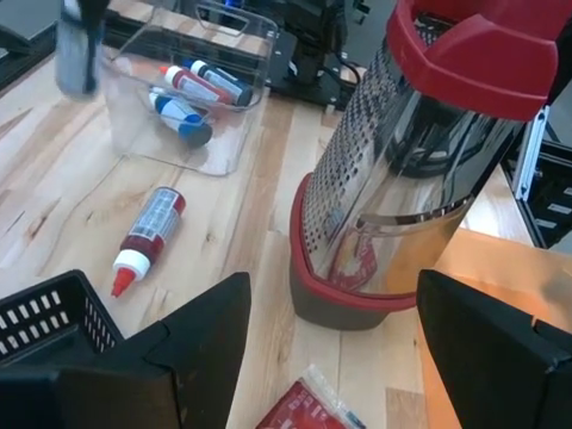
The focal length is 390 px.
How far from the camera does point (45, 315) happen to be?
0.291 meters

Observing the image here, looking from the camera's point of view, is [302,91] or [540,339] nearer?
[540,339]

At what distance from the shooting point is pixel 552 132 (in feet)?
9.398

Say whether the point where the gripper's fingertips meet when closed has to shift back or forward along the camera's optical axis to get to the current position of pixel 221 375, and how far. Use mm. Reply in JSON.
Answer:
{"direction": "back", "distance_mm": 30}

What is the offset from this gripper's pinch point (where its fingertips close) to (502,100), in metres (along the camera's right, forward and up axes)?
(0.095, 0.082, 0.078)

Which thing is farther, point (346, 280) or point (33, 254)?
point (33, 254)

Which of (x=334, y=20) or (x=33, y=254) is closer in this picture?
(x=33, y=254)

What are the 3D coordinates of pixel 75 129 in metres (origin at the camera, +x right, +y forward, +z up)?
(-0.253, 0.476, 0.103)

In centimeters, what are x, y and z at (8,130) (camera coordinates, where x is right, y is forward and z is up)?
(-31.4, 45.0, 9.5)

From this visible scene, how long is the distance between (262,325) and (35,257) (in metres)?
0.212

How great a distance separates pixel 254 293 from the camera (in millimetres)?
375

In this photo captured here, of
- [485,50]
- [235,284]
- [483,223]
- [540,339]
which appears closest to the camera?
[540,339]

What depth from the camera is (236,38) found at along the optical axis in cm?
70.8

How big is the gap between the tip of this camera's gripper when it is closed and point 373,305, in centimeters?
21.2

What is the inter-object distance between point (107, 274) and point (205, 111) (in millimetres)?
186

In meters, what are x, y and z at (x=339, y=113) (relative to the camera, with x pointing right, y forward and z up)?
(0.090, 0.645, 0.169)

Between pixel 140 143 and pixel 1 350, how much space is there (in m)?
0.248

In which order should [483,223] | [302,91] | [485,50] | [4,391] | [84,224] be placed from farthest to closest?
[302,91] → [483,223] → [84,224] → [485,50] → [4,391]

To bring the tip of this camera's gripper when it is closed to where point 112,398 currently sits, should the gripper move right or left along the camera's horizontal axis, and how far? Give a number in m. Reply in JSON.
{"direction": "left", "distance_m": 0.034}

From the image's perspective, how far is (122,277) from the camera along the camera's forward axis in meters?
0.332

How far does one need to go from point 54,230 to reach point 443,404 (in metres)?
0.395

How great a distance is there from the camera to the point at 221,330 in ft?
0.255

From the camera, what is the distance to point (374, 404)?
0.325 metres

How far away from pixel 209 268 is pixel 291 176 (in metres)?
0.180

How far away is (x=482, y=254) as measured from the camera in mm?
433

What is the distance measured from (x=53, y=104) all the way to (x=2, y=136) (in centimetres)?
8.0

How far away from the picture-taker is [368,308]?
1.004 ft
